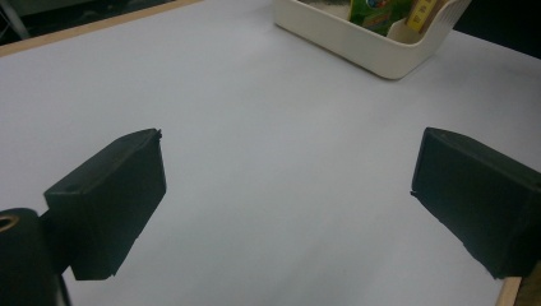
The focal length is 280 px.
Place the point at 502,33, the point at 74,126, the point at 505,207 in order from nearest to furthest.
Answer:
1. the point at 505,207
2. the point at 74,126
3. the point at 502,33

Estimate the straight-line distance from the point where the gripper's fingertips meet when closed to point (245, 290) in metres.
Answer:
0.111

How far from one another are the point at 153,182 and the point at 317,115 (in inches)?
8.97

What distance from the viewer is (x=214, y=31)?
1.311 ft

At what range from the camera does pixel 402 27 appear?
12.92 inches

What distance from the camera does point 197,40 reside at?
37.9cm

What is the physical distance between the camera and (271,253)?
0.187 meters

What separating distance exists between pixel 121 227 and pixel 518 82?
18.78 inches

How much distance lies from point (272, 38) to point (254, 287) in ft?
1.092

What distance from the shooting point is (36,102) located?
0.273 meters

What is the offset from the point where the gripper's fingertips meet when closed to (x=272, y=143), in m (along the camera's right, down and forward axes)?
(-0.003, -0.004, 0.149)

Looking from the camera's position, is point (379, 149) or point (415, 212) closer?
point (415, 212)

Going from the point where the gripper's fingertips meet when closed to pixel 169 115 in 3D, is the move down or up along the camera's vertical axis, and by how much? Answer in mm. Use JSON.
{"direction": "up", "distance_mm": 33}

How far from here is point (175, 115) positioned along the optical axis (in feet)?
0.900

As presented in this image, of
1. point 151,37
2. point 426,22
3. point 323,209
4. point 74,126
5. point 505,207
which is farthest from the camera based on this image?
point 151,37

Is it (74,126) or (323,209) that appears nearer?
(323,209)

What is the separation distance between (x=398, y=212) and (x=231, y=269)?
0.134 meters

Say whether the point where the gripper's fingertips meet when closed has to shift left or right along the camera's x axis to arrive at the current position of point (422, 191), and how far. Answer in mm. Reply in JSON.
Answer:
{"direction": "right", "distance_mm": 42}

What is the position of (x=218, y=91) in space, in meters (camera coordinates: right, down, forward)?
(-0.057, -0.069, 0.305)

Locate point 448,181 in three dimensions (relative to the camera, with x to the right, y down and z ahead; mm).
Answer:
(49, 8, 75)

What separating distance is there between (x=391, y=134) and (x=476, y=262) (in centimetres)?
12.9

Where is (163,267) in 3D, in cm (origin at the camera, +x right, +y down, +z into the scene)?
(-6.8, 7.3, 17.6)

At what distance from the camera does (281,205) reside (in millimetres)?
213

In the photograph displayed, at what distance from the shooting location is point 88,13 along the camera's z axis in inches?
68.41

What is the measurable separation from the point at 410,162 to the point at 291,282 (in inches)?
6.15

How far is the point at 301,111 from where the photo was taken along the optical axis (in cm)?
29.0

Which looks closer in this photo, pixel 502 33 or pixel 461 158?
pixel 461 158
